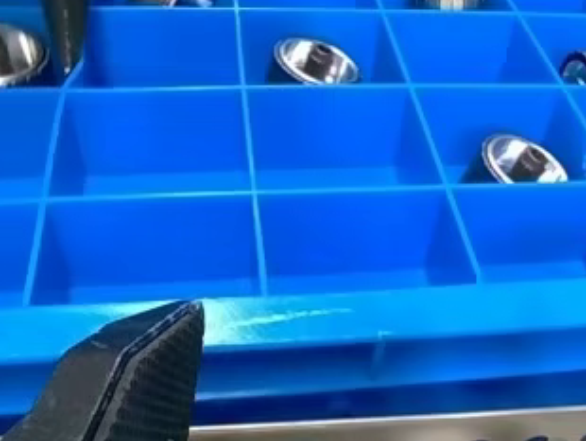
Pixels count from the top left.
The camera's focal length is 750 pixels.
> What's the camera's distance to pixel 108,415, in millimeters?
about 72 mm
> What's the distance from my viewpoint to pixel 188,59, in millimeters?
about 269 mm
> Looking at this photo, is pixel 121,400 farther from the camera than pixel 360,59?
no
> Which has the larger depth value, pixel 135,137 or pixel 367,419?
pixel 135,137
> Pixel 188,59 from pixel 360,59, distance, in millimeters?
about 63 mm
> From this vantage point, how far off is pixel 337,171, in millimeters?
about 253 mm
